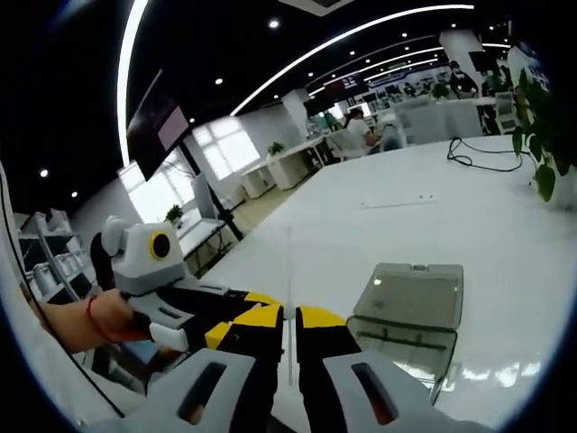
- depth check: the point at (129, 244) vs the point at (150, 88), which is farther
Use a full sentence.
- Between the point at (129, 244) and the point at (150, 88), the more distant from the lens is the point at (150, 88).
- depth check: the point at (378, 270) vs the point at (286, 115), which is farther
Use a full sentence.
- Between the point at (378, 270) and the point at (286, 115), the more distant from the lens is the point at (286, 115).
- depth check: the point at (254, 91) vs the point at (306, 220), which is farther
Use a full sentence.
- Between the point at (254, 91) and the point at (306, 220), the more distant from the lens is the point at (254, 91).
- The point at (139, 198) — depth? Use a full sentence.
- The camera is separated from the point at (139, 198) by 361.1 centimeters.
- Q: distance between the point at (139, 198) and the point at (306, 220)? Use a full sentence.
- Taking depth into account, the point at (139, 198) and the point at (306, 220) are 478.7 centimeters apart.
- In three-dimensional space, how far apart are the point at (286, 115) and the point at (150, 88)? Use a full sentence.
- distance from the point at (286, 115) to the point at (150, 88) is roughly 631.3 centimeters
